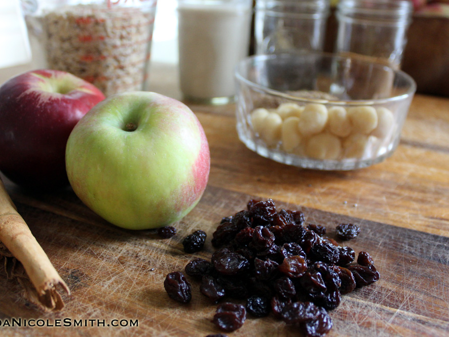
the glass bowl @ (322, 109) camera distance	38.7 cm
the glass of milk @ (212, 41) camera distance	51.4 cm
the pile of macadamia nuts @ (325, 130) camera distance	39.1 cm
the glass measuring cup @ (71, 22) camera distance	43.5 cm
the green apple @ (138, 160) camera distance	32.0 cm
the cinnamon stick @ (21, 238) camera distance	30.7 cm
